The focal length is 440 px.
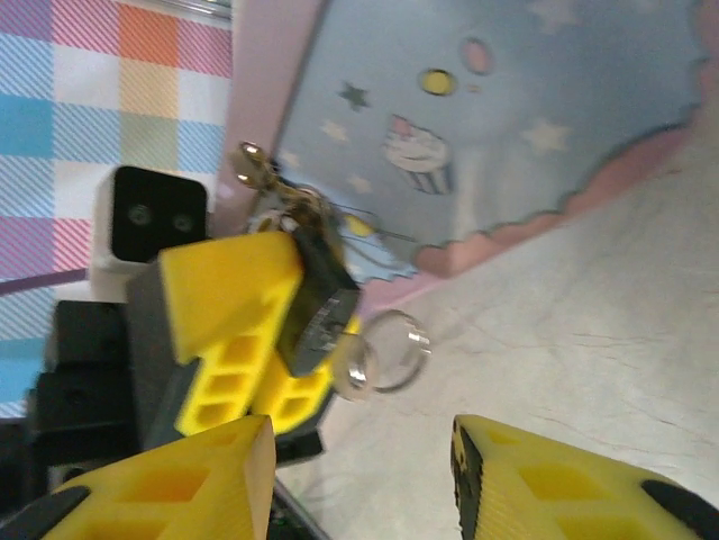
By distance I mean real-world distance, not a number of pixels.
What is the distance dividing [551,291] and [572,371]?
0.119 feet

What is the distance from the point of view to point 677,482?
157 mm

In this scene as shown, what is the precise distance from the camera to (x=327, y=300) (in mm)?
107

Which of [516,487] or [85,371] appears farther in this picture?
[85,371]

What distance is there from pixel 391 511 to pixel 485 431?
275mm

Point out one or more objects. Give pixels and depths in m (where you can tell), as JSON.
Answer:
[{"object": "thin silver wire ring", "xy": [393, 352]}, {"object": "pale blue cartoon-printed tin", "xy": [528, 125]}, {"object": "small black-and-silver metal padlock", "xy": [317, 297], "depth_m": 0.109}]

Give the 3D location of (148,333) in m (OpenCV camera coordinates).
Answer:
(-0.055, 0.017, 0.118)

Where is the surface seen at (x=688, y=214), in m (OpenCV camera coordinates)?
(0.117, -0.020, 0.153)

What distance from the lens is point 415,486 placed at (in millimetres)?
292

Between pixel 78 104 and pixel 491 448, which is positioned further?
pixel 78 104

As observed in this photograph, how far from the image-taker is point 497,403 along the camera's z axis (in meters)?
0.230

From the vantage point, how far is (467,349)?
0.815 ft

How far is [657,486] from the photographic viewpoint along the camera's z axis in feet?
0.205

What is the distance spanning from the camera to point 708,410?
14.8 centimetres

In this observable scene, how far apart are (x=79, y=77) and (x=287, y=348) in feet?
2.446

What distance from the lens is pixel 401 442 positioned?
0.304m

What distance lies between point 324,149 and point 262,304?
4.0cm

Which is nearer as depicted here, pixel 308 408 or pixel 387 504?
pixel 308 408
